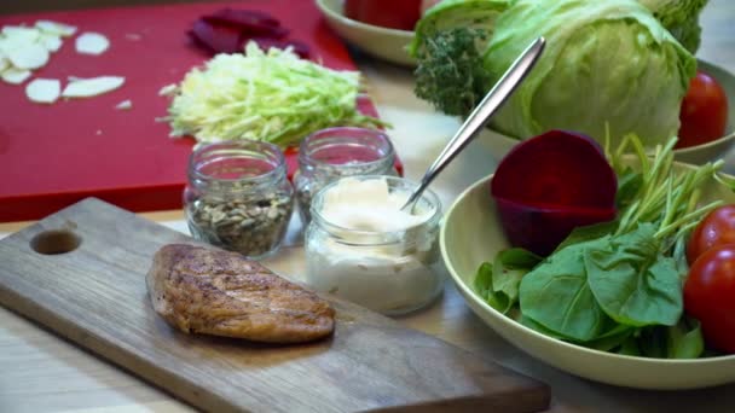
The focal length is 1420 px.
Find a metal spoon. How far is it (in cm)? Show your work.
Pixel: (480, 115)
Edges: (401, 209), (544, 39)
Size in pixels = √((544 - 401)² + (209 - 39)²) = 222 px
Actual size ≈ 15.0 cm
Distance from the camera = focal length × actual size / size in pixels = 1420 × 15.0 / 222 = 95.9 cm
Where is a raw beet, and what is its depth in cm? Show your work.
Pixel: (553, 188)
Edges: (502, 222), (603, 156)
Size in pixels = √((603 - 502)² + (222 - 156)²) = 121 px
Actual size ≈ 8.0 cm
Distance from the camera = focal length × actual size / size in pixels = 1420 × 8.0 / 121 = 93.9 cm
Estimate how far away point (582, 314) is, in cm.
83.4
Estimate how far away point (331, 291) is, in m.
0.933
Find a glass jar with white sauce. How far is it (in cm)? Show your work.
Pixel: (375, 244)
Edges: (317, 195), (435, 296)
Size in pixels = √((435 - 317)² + (296 - 195)²) = 155 px
Actual size ≈ 10.2 cm
Distance from the camera = focal length × actual size / size in pixels = 1420 × 10.2 / 155 = 93.4 cm
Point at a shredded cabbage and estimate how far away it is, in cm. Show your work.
Pixel: (262, 98)
Edges: (161, 93), (357, 96)
Size in pixels = √((357 - 161)² + (96 - 93)²) = 196 px
Actual size ≈ 16.1 cm
Distance from the camera = focal length × actual size / size in pixels = 1420 × 16.1 / 196 = 116.6 cm
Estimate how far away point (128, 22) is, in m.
1.400
